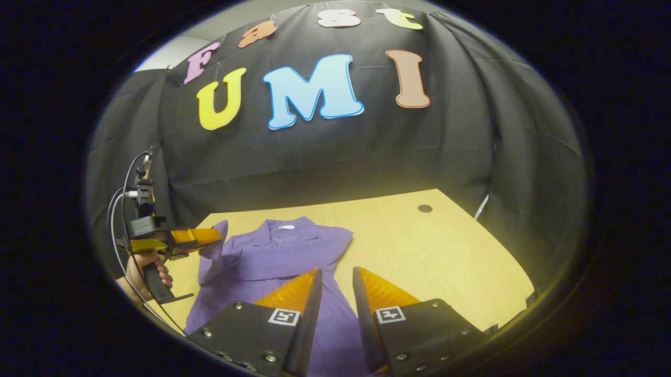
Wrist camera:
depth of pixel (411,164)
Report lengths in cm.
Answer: 59.4 centimetres
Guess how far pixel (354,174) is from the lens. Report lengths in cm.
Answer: 61.3 centimetres
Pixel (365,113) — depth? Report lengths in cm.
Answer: 50.6 centimetres
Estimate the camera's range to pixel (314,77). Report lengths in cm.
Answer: 45.4 centimetres
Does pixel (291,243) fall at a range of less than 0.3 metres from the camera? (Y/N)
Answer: N
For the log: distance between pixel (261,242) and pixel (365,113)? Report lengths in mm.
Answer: 578 millimetres
